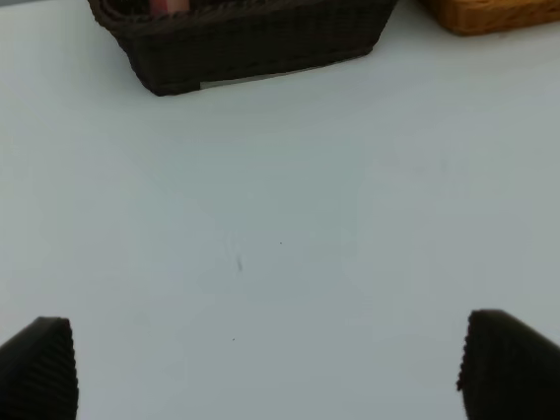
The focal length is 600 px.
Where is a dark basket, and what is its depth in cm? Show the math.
Location: (255, 39)
Endpoints: (97, 21), (386, 21)
Size in pixels = 386 - 97 = 289 px
Physical size ≈ 26.7 cm
Distance = focal length * physical size / size in pixels = 600 * 26.7 / 289 = 55.4 cm
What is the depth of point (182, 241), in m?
0.474
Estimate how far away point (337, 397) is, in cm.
40.3
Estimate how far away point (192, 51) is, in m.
0.528
